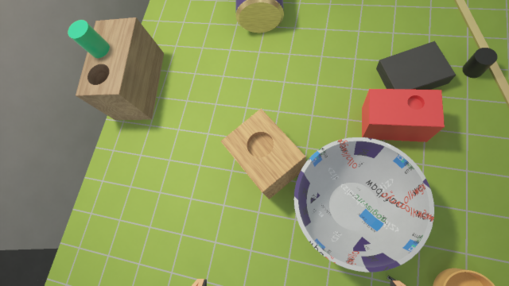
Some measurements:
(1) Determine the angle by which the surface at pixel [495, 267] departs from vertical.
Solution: 90°
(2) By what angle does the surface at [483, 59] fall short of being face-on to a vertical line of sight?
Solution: 1°
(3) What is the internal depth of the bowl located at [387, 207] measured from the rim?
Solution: 5.3 cm
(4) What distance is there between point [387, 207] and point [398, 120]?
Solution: 9.5 cm
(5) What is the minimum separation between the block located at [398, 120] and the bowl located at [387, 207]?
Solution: 2.0 cm
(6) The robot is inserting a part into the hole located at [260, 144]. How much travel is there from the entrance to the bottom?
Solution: 1.0 cm
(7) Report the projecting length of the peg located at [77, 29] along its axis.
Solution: 3.9 cm
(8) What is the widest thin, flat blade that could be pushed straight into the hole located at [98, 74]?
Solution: 3.0 cm
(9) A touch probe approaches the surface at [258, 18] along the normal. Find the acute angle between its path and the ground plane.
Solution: 0°
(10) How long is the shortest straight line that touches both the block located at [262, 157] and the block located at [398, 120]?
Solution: 7.7 cm
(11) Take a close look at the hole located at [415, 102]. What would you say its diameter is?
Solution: 1.7 cm
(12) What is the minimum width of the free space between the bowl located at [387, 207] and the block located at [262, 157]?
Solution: 0.5 cm
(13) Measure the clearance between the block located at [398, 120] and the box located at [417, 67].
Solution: 0.8 cm
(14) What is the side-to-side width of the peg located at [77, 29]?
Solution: 2.6 cm
